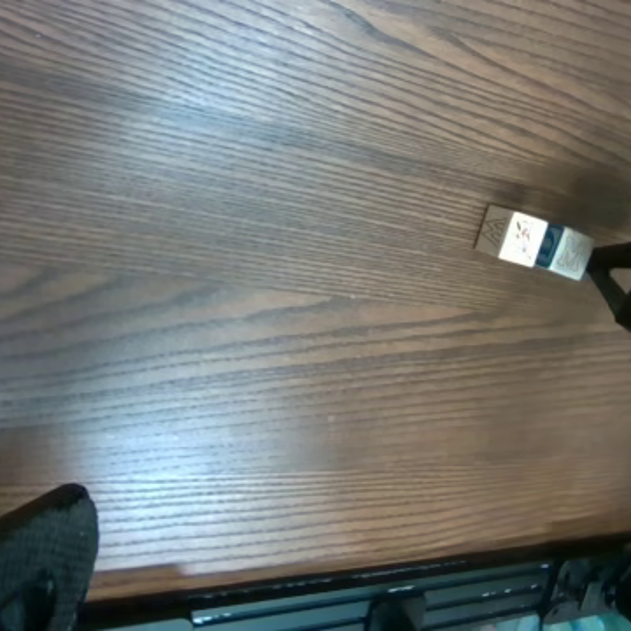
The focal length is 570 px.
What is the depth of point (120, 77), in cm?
26.8
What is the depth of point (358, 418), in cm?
38.3
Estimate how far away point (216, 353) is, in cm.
32.8
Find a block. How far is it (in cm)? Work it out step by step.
Position in the image: (510, 239)
Edge pixels: (483, 226), (540, 245)
Size in the image = sqrt((540 - 483)^2 + (245 - 226)^2) = 60 px
True size ≈ 3.8 cm
Distance from the camera = focal length * true size / size in the image = 570 * 3.8 / 60 = 36.1 cm
